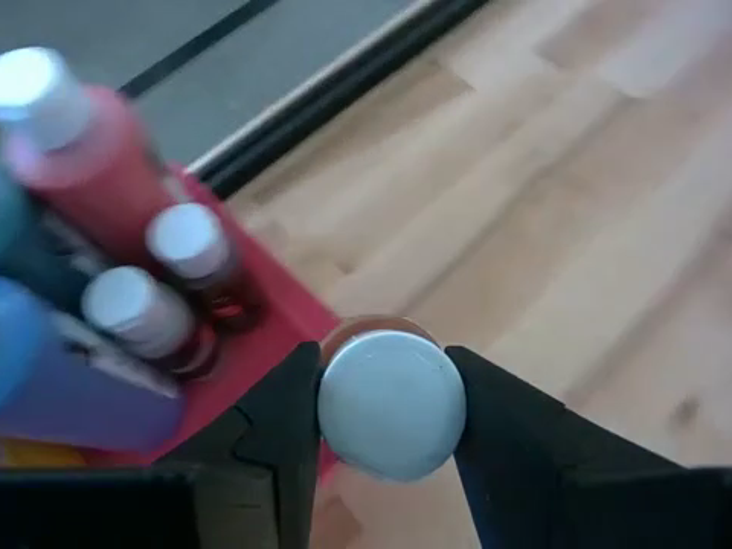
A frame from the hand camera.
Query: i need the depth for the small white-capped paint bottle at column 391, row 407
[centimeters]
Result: around 9.0 centimeters
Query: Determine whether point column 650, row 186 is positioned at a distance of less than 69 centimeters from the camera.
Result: yes
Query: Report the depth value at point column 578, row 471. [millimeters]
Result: around 59 millimeters
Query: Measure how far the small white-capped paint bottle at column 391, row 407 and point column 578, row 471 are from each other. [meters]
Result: around 0.037 meters
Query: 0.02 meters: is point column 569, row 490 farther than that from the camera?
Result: yes
